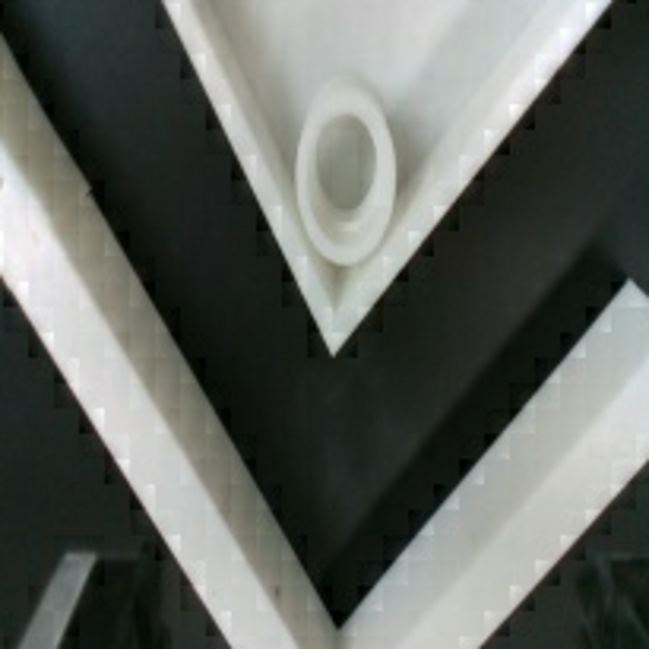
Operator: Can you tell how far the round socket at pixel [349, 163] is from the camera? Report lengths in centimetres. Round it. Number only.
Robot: 18
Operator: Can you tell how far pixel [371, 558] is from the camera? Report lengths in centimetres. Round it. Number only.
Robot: 22
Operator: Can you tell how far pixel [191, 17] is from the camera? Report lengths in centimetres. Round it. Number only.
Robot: 15
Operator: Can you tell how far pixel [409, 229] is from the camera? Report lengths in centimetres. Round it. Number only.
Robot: 16
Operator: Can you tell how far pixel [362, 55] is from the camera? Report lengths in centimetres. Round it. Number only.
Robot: 17
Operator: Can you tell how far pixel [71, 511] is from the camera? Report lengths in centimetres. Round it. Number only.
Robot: 23
